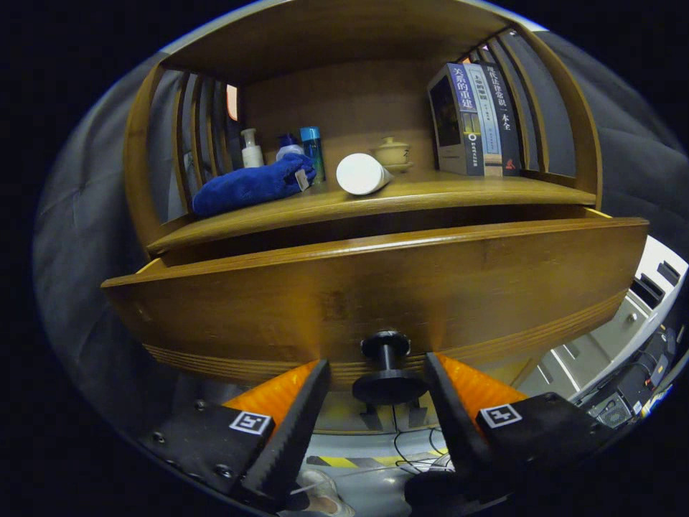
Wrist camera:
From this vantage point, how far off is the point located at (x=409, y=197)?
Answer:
about 7.3 inches
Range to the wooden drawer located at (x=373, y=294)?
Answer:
about 4.7 inches
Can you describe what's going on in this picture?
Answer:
A gripper with two fingers is positioned around the dark knob of a wooden drawer, which is pulled partly open. On the shelf above it are a blue towel, some bottles, a white cylindrical object, a small lidded pot and a few upright books. Dark fabric hangs around the sides, and someone's shoe can be seen on the floor below.
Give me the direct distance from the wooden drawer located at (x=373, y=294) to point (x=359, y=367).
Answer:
about 2.6 inches
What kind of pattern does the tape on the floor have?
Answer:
It has diagonal yellow and black stripes.
